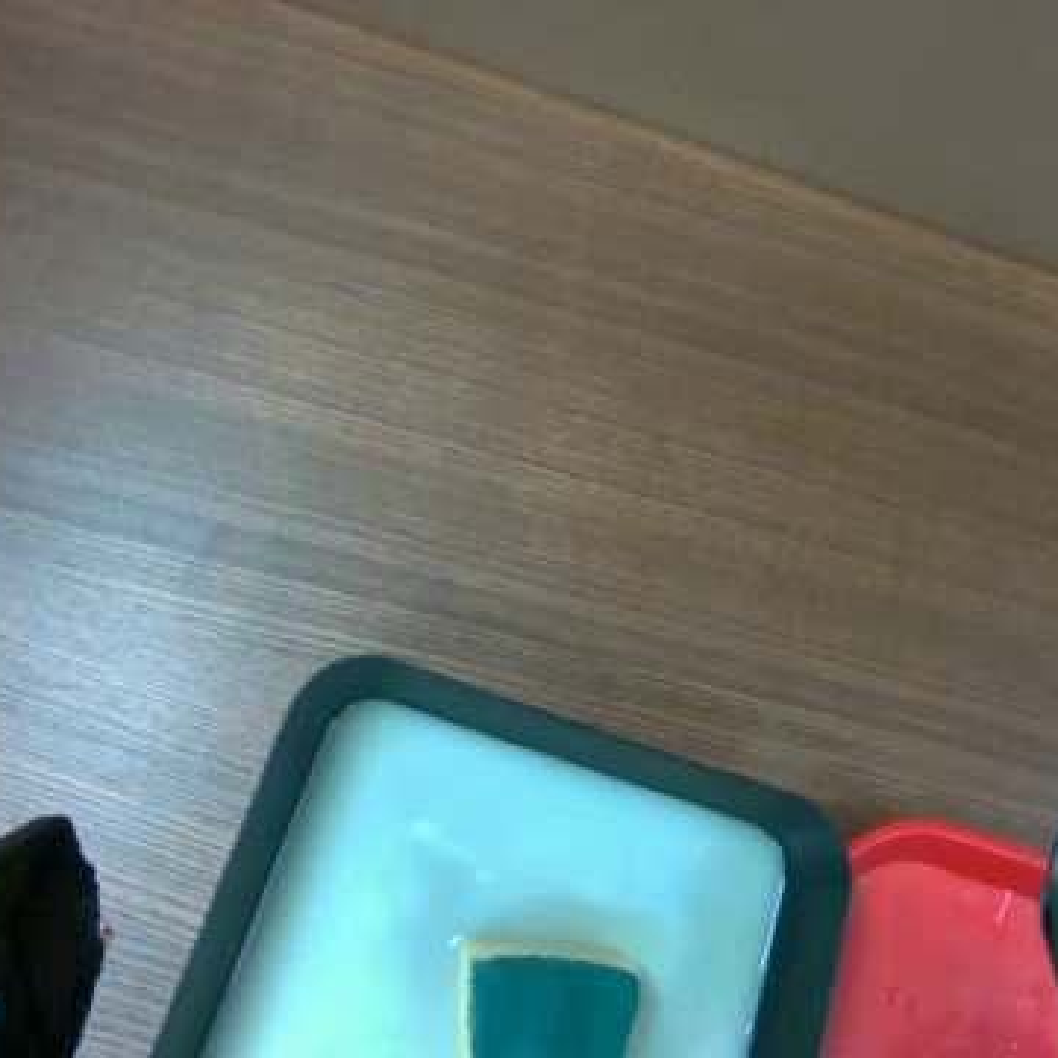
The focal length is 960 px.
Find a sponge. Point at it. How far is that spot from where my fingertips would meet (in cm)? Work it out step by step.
Where the fingertips would meet: at (563, 869), depth ≈ 9.5 cm
Sponge: at (553, 997), depth ≈ 28.9 cm
Forward = object depth - fingertip depth = 28.9 - 9.5 = 19.4 cm
Right of the fingertips ≈ -0.5 cm
Down from the fingertips ≈ 10.8 cm
Total distance = √(forward² + right² + down²) = √(19.4² + (-0.5)² + 10.8²) = 22.2 cm
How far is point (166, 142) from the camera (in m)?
0.409
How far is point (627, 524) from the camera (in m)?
0.378
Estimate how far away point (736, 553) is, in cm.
38.0
